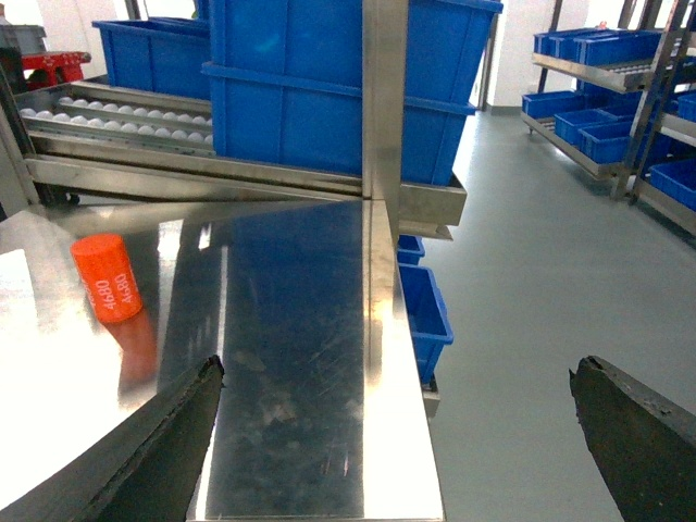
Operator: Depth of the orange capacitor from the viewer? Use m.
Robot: Somewhere near 0.426 m.
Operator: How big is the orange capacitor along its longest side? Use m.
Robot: About 0.094 m, I think.
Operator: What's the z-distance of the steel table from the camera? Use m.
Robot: Estimated at 0.447 m.
